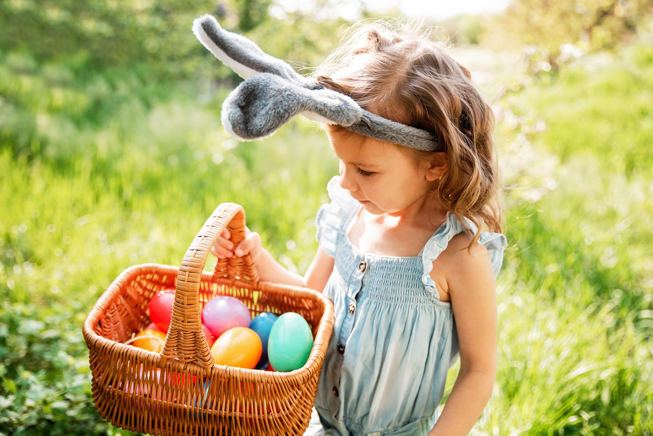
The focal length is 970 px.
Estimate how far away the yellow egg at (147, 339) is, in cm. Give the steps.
Endpoints: (133, 339), (163, 346)
Actual size ≈ 3.2 cm
Size in pixels = √((163 − 133)² + (346 − 339)²) = 31 px
Depth = focal length × actual size / size in pixels = 970 × 3.2 / 31 = 100.1 cm
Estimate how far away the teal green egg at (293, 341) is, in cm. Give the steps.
Endpoints: (289, 312), (289, 371)
Actual size ≈ 6.2 cm
Size in pixels = 371 − 312 = 59 px
Depth = focal length × actual size / size in pixels = 970 × 6.2 / 59 = 101.9 cm
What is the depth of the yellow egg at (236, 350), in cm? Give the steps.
Endpoints: (211, 348), (262, 348)
Actual size ≈ 5.3 cm
Size in pixels = 262 − 211 = 51 px
Depth = focal length × actual size / size in pixels = 970 × 5.3 / 51 = 100.8 cm
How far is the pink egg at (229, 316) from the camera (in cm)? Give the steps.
Endpoints: (203, 322), (247, 307)
Actual size ≈ 5.0 cm
Size in pixels = √((247 − 203)² + (322 − 307)²) = 46 px
Depth = focal length × actual size / size in pixels = 970 × 5.0 / 46 = 105.4 cm
